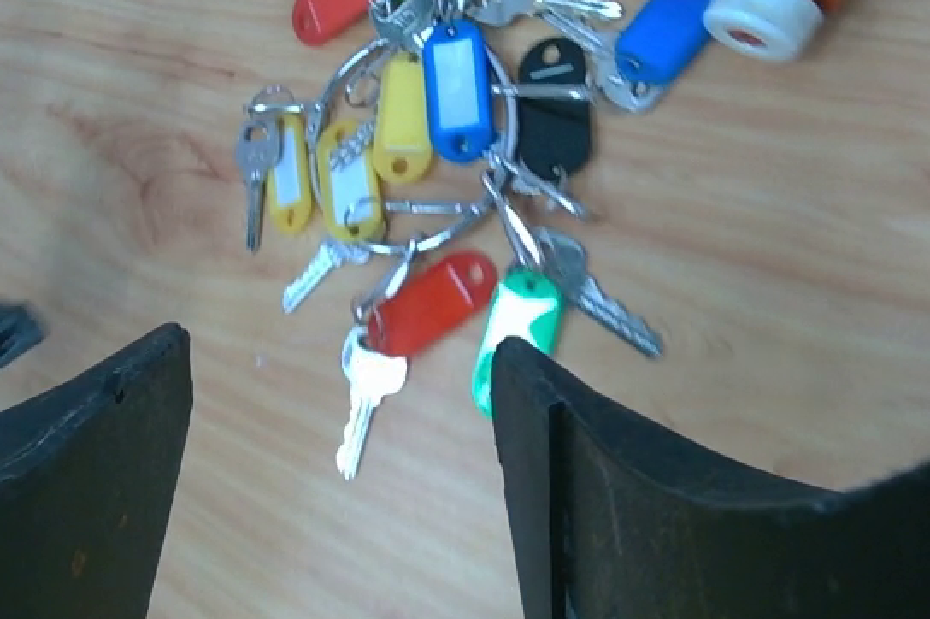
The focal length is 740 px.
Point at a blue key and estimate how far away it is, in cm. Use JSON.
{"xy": [665, 36], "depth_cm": 21.8}
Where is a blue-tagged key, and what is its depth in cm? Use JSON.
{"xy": [453, 53], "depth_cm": 24.7}
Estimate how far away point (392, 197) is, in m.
0.265
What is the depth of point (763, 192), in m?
0.205
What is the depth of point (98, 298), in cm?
33.4
